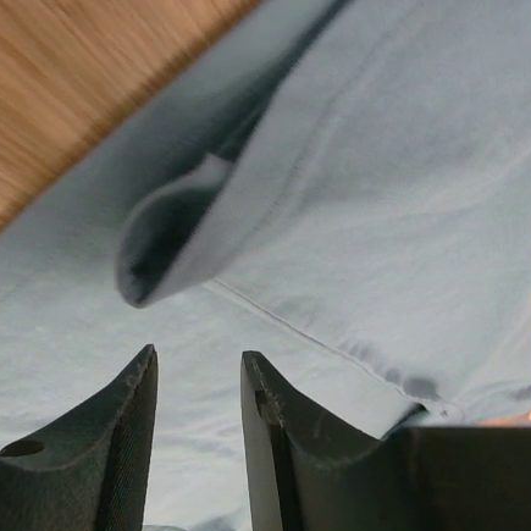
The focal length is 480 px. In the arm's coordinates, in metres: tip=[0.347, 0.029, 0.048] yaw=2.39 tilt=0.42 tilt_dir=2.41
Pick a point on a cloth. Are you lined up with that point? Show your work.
Cloth: pixel (326, 167)
Where the gripper would land: (162, 280)
Offset right in the picture ≈ 0.049 m
Offset up in the picture ≈ 0.043 m
Picture right, in the arm's axes = (cos(yaw), sin(yaw)) = (cos(2.39), sin(2.39)) = (-0.731, 0.683)
Picture up, in the arm's axes = (-sin(yaw), cos(yaw)) = (-0.683, -0.731)
Move = offset right × picture right + offset up × picture up = 0.049 × (-0.731, 0.683) + 0.043 × (-0.683, -0.731) = (-0.065, 0.002) m
Target = tip + move = (0.347, 0.029) + (-0.065, 0.002) = (0.282, 0.031) m
Length of the move = √((-0.065)² + 0.002²) = 0.065 m
Lined up (within 0.02 m)? 0.065 ≥ 0.02, so no
